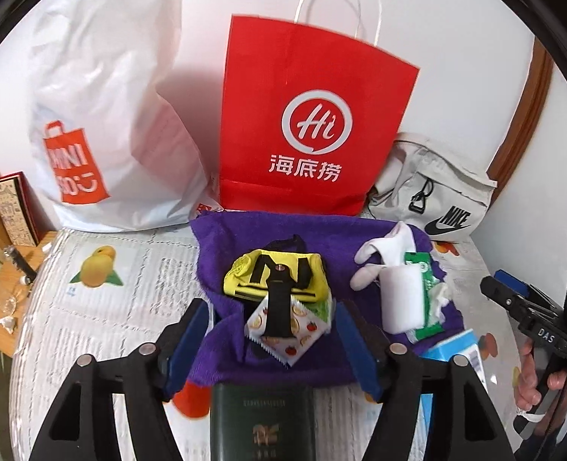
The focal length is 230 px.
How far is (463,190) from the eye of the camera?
0.34 metres

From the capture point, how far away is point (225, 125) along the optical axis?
253 mm

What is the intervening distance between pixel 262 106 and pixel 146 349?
0.830 feet

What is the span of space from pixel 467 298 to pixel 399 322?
0.24 metres

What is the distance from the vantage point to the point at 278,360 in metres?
0.21

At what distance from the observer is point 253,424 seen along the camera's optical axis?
120mm

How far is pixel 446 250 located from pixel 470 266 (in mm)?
89

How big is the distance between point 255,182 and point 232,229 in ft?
0.25

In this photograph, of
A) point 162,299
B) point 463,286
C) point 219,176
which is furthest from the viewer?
point 463,286

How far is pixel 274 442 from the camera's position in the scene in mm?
112

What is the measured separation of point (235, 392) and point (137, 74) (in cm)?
26.6

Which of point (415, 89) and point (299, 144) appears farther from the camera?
point (415, 89)

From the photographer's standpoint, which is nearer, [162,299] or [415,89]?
[162,299]

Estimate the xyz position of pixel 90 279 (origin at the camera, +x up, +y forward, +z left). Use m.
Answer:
(-0.058, 0.212, 0.242)

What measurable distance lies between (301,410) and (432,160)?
385mm

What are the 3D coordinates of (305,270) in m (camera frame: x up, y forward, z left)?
(-0.041, 0.236, -0.022)

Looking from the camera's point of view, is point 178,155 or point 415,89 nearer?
point 178,155

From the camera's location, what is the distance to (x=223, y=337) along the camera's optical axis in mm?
186

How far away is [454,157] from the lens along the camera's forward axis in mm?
328

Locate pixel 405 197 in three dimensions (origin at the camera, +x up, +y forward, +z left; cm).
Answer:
(5.8, 35.7, -21.0)

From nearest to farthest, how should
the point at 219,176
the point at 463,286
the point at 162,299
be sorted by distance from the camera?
the point at 162,299 → the point at 219,176 → the point at 463,286

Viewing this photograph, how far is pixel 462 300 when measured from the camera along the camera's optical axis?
325 mm

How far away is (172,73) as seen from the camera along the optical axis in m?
0.27
